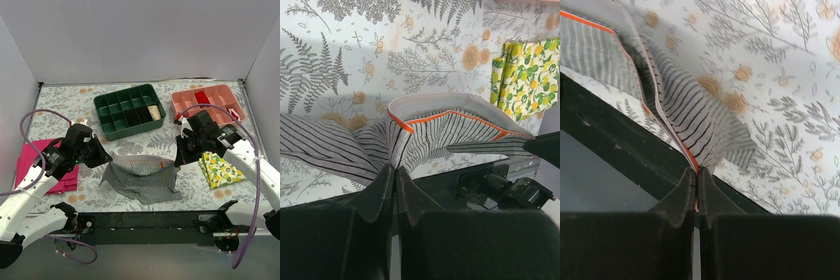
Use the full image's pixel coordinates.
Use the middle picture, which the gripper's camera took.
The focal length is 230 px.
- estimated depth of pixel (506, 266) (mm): 30
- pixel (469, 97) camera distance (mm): 259
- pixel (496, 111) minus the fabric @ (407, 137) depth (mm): 119
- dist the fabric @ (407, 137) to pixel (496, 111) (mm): 157
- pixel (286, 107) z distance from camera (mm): 265
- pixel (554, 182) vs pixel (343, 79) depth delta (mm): 466
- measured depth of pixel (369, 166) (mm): 217
